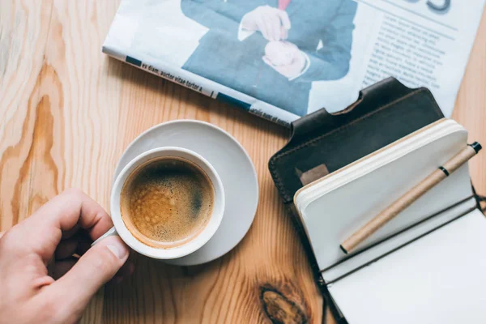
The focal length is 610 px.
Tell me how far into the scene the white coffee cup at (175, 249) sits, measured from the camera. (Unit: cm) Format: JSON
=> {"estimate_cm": 45.0}
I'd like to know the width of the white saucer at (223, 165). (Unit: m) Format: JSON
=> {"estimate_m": 0.109}
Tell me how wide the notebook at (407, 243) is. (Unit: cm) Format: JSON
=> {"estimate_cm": 13.7}
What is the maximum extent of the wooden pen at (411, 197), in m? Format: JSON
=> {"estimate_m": 0.139}
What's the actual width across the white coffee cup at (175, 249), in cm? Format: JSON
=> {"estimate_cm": 8.2}
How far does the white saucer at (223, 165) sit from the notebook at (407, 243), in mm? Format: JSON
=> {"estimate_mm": 164}
